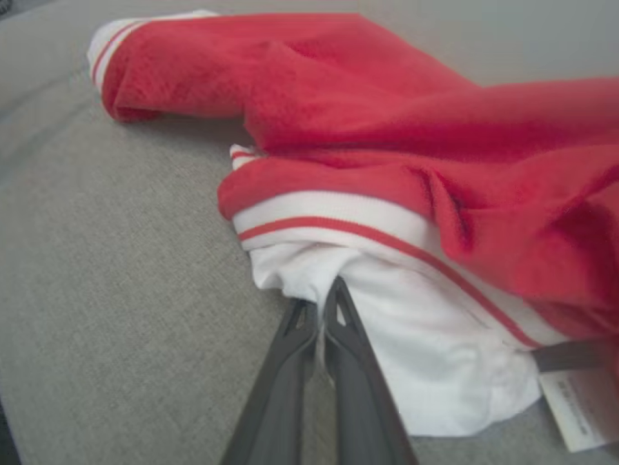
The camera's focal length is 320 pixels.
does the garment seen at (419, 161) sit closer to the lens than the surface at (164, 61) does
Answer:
yes
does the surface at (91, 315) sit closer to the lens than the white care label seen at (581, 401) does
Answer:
no
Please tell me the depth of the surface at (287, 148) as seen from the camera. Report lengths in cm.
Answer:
It's about 13.6cm away.
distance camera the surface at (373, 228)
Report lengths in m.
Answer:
That's 0.105m.
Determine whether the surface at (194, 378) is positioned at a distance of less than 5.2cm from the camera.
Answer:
no
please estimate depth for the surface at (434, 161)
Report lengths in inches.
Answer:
That's 4.4in.
